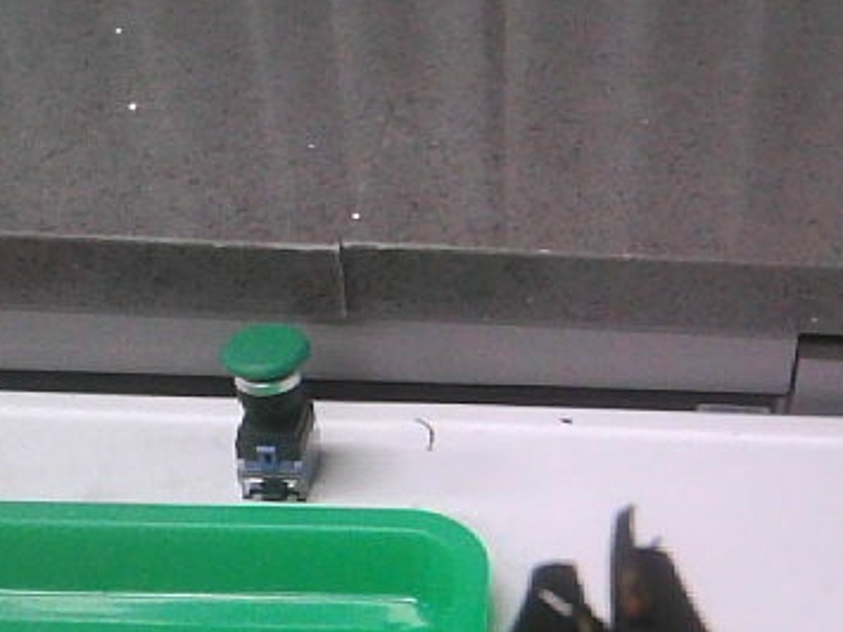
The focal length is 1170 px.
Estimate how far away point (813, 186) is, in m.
0.63
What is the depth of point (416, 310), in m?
0.57
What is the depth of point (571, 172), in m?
0.62
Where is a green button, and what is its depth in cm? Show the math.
Location: (262, 355)
Opposite edges: (222, 352), (309, 352)
Size in the image = 309 - 222 = 87 px
True size ≈ 3.7 cm
Distance from the camera = focal length · true size / size in the image = 1170 · 3.7 / 87 = 49.8 cm
